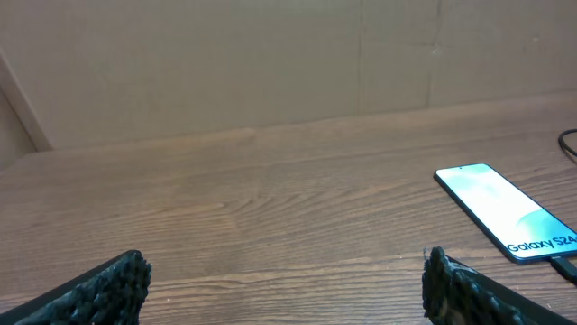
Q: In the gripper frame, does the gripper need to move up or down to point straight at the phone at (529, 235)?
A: Down.
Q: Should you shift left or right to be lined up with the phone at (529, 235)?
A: Right.
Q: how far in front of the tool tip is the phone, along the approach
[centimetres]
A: 15.9 cm.
